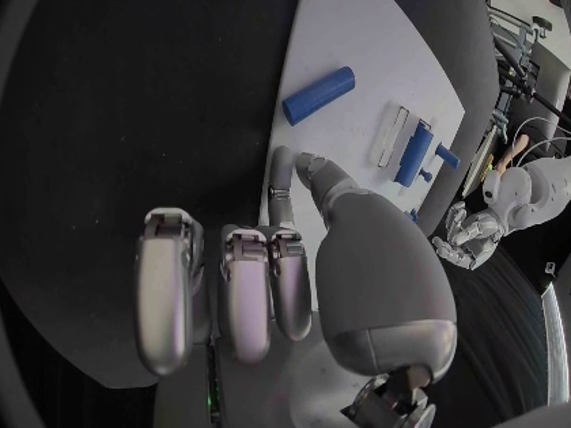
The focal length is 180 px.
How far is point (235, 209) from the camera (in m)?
0.138
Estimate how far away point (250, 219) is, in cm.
14.9
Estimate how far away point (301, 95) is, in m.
0.106
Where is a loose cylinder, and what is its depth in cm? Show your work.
Pixel: (320, 94)
Endpoints: (312, 83), (325, 105)
Span in the image = √((325 − 312)² + (105 − 83)²) = 26 px
Physical span ≈ 1.5 cm
Depth = focal length × physical span ÷ span in the image = 180 × 1.5 ÷ 26 = 10.4 cm
